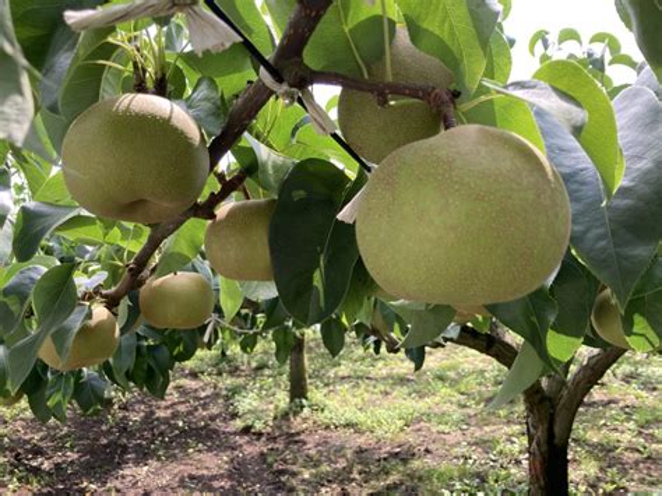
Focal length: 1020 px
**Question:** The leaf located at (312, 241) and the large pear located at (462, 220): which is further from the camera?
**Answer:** The leaf.

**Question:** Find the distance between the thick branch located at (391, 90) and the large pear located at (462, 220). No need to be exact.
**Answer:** 89 mm.

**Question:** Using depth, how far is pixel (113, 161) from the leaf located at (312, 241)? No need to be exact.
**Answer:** 142 mm.

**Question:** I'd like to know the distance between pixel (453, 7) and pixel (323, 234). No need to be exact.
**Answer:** 174 mm.

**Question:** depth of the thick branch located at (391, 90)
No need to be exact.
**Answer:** 509 mm.

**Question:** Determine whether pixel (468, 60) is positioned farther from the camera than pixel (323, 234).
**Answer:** Nope.

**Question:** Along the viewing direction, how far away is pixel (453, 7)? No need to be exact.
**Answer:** 514 mm.

